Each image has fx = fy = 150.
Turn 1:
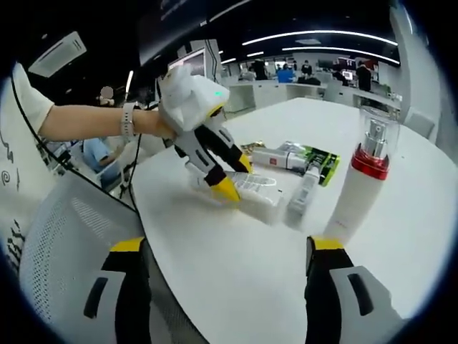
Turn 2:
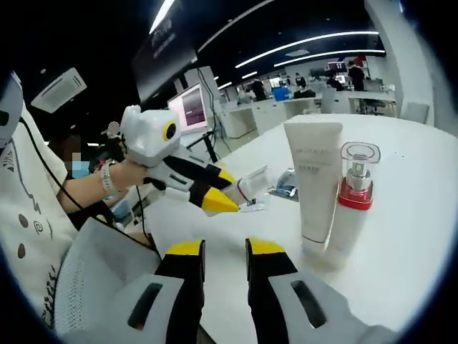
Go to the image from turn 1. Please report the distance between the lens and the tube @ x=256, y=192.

21.8 centimeters

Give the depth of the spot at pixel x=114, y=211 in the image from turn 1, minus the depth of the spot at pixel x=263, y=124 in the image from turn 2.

-266.0 centimeters

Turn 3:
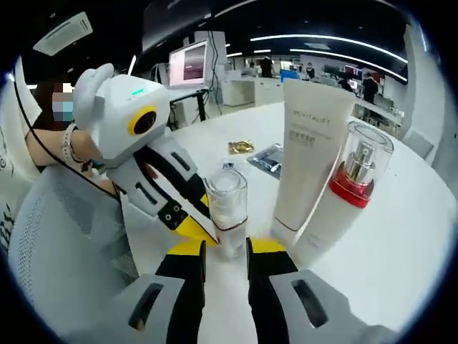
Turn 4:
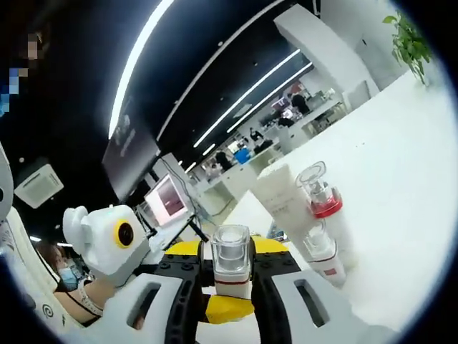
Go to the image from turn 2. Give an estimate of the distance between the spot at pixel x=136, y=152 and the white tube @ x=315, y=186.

21.9 centimeters

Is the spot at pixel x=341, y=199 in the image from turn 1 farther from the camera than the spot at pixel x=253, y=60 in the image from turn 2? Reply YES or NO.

NO

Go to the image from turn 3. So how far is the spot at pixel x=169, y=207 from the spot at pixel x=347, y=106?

16.9 centimeters

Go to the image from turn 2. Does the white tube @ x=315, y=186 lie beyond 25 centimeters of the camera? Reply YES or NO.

NO

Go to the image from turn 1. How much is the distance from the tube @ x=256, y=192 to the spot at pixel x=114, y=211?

24.8 centimeters

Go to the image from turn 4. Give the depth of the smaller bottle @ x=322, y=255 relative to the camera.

12.0 centimeters

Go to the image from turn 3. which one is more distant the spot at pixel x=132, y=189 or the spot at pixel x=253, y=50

the spot at pixel x=253, y=50

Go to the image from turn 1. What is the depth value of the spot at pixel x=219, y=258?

17.7 centimeters

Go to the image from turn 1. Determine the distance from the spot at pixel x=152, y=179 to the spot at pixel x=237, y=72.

536.9 centimeters

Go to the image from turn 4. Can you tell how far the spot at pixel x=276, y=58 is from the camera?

316.5 centimeters

